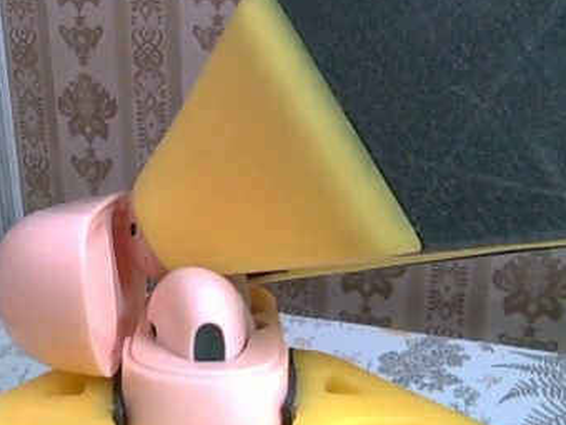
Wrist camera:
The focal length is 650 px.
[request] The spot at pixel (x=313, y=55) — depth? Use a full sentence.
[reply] The spot at pixel (x=313, y=55) appears at a camera distance of 2.8 inches.
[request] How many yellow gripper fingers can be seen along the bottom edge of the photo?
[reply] There are two yellow gripper fingers along the bottom edge.
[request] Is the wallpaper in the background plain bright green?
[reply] No, it's patterned in brown and beige tones.
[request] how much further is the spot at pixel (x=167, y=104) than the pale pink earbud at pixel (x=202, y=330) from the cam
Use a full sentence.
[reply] The depth offset of the spot at pixel (x=167, y=104) relative to the pale pink earbud at pixel (x=202, y=330) is 21.2 inches.
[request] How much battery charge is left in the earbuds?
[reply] The photo can't show that.
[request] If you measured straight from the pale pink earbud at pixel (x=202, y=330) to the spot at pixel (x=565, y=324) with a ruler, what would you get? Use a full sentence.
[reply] From the pale pink earbud at pixel (x=202, y=330) to the spot at pixel (x=565, y=324) it is 23.3 inches.
